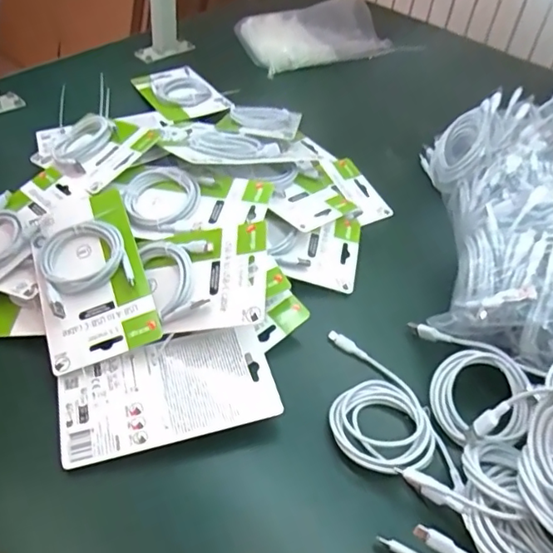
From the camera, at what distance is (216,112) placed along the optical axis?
796 mm

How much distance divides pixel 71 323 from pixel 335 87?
0.615 metres

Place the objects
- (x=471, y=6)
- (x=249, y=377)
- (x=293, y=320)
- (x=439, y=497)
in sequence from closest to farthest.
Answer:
(x=439, y=497)
(x=249, y=377)
(x=293, y=320)
(x=471, y=6)

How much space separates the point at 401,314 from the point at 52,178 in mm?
413

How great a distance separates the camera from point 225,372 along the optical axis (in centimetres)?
50.2

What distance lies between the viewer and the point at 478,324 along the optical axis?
500 mm

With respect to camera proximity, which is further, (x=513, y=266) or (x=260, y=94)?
(x=260, y=94)

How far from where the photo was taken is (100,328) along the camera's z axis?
501 millimetres

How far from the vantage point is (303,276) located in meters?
0.592

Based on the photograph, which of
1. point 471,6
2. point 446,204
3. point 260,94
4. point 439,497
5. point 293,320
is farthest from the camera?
point 471,6

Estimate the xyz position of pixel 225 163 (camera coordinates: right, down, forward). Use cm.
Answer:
(-5.5, -12.2, 60.1)

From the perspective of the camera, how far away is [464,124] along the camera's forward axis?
2.236 feet

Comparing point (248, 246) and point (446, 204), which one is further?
point (446, 204)

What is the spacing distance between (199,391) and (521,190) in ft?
1.162

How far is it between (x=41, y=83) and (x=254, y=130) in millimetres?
409

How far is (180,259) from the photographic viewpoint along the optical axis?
526 millimetres

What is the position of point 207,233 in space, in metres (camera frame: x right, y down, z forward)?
(-0.066, -0.041, 0.532)

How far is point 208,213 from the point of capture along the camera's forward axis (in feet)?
1.871

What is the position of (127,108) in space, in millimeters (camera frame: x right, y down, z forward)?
(-225, -253, 828)

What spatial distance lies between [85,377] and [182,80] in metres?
0.536

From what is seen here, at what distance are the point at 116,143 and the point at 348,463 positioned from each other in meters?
0.420

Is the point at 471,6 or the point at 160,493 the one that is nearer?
the point at 160,493

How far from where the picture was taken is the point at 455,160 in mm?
666
